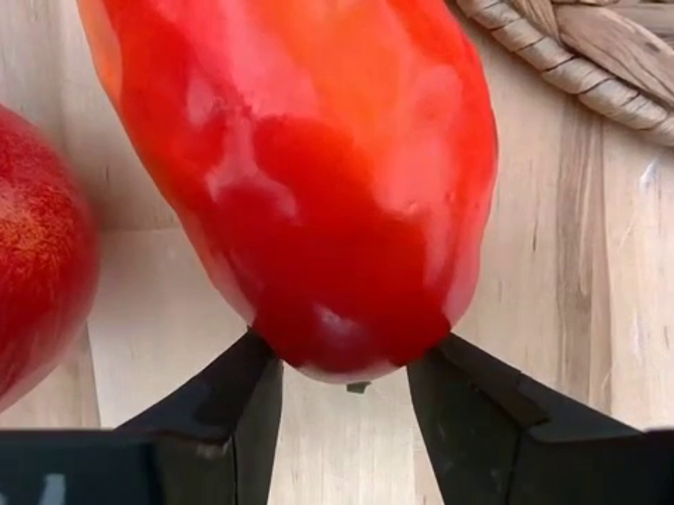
The distance from the camera to the surface at (145, 80) is 6.4 cm.
The nearer to the camera, of the surface at (61, 337) and the surface at (106, 128), is the surface at (61, 337).
Of the surface at (127, 183) and the surface at (212, 147), the one sitting further away is the surface at (127, 183).
The actual distance between the surface at (145, 80) and the surface at (61, 337) is close to 6.0 cm.
The vector from the surface at (212, 147) to the surface at (388, 105) has a length of 2.6 cm.
The z-distance from the camera to the surface at (388, 105) is 6.5 cm.
